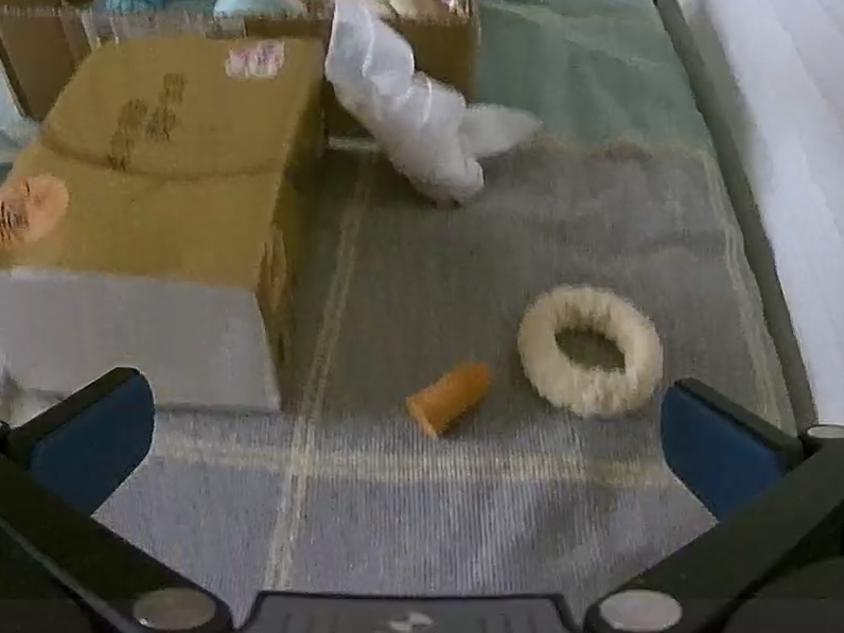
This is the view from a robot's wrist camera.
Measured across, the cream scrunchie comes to 0.04 m.
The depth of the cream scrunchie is 0.22 m.
